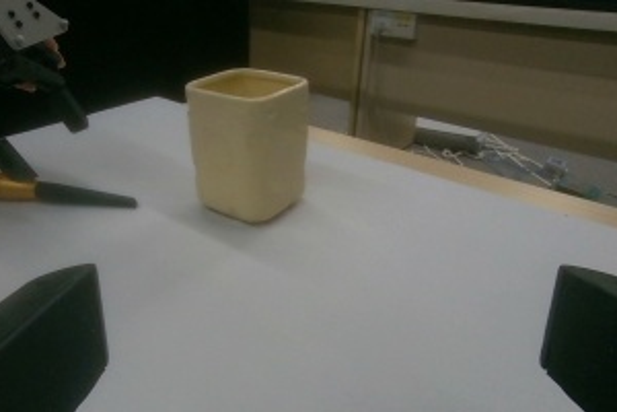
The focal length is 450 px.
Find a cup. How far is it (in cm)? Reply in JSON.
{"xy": [249, 141], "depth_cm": 33.7}
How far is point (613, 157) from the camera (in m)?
1.358
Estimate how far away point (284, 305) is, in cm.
30.0
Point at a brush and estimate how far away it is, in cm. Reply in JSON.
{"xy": [31, 186], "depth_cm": 40.6}
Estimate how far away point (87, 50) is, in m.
0.756
